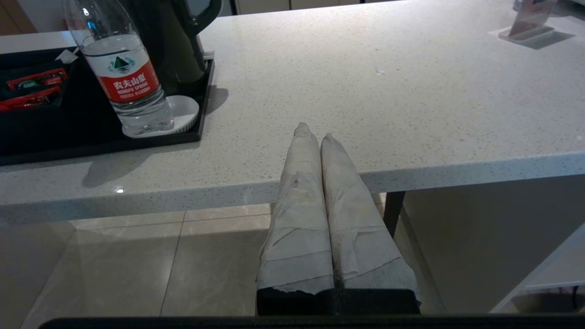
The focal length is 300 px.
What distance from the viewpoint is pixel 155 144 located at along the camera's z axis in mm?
375

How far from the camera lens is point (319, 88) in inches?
18.28

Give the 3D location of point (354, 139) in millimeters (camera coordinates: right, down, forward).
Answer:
(77, -32, 379)

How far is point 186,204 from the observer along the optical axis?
0.343 metres

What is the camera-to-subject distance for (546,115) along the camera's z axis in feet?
1.285

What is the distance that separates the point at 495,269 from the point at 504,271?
33 millimetres

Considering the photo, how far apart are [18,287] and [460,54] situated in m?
1.545

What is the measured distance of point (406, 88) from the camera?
0.452 m

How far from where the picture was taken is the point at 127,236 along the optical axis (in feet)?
4.179

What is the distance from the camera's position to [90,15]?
286 millimetres

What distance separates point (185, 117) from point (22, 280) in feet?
3.962

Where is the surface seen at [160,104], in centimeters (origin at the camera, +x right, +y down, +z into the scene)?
(-16.3, -7.2, 36.0)

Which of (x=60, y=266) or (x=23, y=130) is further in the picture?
(x=60, y=266)

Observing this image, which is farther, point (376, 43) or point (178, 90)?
point (376, 43)

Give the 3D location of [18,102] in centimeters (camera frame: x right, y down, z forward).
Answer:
(-33.8, -7.5, 36.2)

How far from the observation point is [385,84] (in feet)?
1.521

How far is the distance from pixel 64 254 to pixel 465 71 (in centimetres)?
154.8

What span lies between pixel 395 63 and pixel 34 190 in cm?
54.0

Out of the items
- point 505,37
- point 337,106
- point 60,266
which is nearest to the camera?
point 337,106

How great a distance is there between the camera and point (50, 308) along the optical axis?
109.3cm

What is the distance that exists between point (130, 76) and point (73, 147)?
0.421 ft

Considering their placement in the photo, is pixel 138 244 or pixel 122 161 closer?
pixel 122 161

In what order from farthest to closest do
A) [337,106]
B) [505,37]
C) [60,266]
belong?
[60,266] → [505,37] → [337,106]
